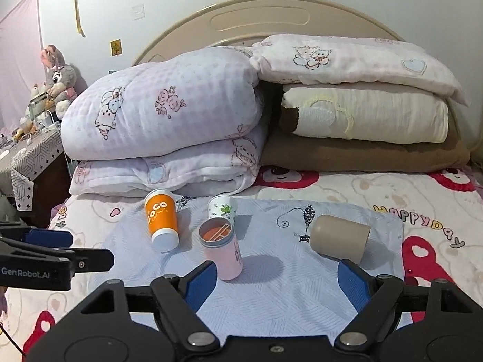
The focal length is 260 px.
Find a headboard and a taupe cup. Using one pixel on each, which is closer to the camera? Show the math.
Headboard: at (244, 20), depth ≈ 81.4 cm
Taupe cup: at (336, 237), depth ≈ 44.5 cm
Comparison: 44.5 < 81.4
Answer: taupe cup
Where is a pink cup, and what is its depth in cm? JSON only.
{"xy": [217, 235], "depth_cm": 40.8}
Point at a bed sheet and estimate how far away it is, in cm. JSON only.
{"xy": [453, 238], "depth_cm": 51.1}
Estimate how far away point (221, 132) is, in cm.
59.1
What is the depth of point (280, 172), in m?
0.762
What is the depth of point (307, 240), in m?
0.524
